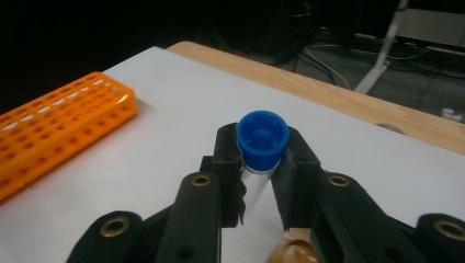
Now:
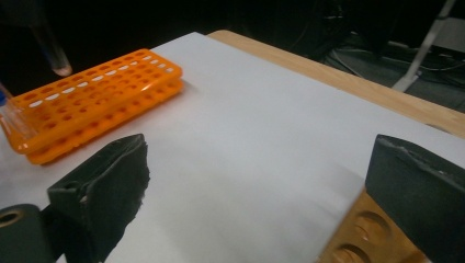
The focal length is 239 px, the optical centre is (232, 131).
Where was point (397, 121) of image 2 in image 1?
[351, 124]
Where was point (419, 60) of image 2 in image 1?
[385, 52]
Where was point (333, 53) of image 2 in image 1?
[306, 49]
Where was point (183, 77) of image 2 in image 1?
[139, 97]
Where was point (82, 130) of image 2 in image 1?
[28, 168]
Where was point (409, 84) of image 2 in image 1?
[379, 75]
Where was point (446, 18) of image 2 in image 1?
[406, 9]
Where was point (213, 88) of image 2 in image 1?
[170, 106]
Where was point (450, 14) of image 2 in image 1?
[408, 5]
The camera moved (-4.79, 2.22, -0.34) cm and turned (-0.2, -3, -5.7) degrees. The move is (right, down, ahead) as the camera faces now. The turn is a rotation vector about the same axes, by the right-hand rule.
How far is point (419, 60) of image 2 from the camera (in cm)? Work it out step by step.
Match in image 1: (385, 52)
Lens distortion: small
With the camera's turn undone = (385, 52) rotated by (0.2, 3, 5.7) degrees = (411, 65)
Parallax in x = 411 - 419 = -8 px, too small to triangulate
Estimated depth: about 137.7 cm
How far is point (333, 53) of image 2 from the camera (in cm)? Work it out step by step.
Match in image 1: (306, 49)
Lens distortion: small
With the camera's turn undone = (306, 49) rotated by (0.2, 3, 5.7) degrees = (328, 55)
Parallax in x = 328 - 333 = -5 px, too small to triangulate
Estimated depth: about 181.7 cm
